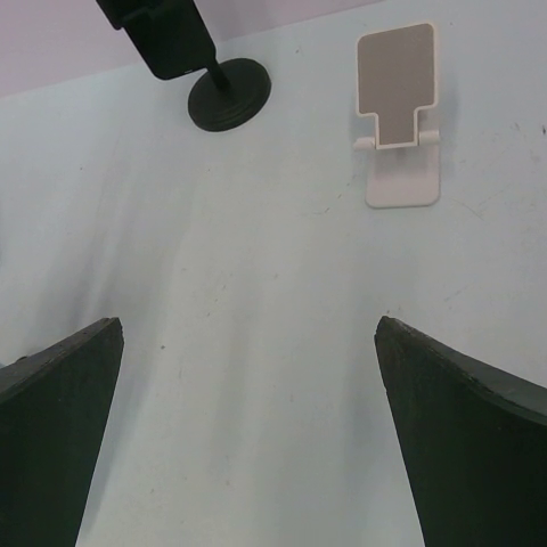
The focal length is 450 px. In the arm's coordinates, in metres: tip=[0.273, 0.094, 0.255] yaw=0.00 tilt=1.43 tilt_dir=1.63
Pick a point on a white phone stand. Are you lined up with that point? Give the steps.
White phone stand: pixel (397, 59)
Spot straight below the gripper: (366, 445)
Offset right in the image ≈ 0.080 m
Offset up in the image ≈ 0.272 m
Image right, in the arm's axes = (cos(yaw), sin(yaw)) = (cos(0.00), sin(0.00)) = (1.000, 0.000)
Image up, in the arm's axes = (-sin(yaw), cos(yaw)) = (0.000, 1.000)
Move = offset right * image right + offset up * image up = 0.080 * (1.000, 0.000) + 0.272 * (0.000, 1.000) = (0.080, 0.272) m
New position = tip + move = (0.273, 0.094) + (0.080, 0.272) = (0.353, 0.366) m
Distance to move = sqrt(0.080^2 + 0.272^2) = 0.284 m
Lined up (within 0.02 m)? 0.284 >= 0.02, so no
